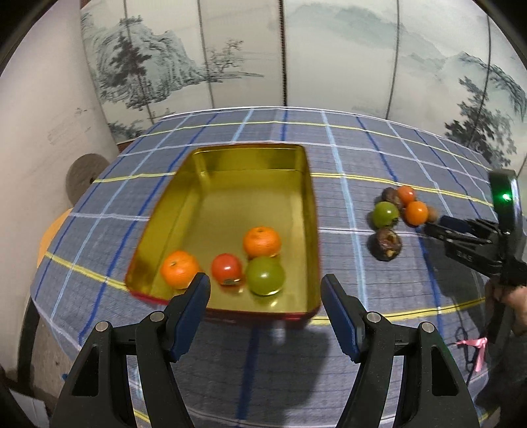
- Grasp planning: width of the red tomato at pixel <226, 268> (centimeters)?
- Maybe 3.0 centimeters.
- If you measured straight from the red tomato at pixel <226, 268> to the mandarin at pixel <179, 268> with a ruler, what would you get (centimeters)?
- They're about 4.6 centimeters apart.
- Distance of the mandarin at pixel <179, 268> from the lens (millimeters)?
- Maybe 180 millimeters.
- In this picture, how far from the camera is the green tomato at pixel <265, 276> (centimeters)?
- Approximately 17.3 centimeters.
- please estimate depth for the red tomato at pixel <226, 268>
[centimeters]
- Looks like 18.4 centimeters.
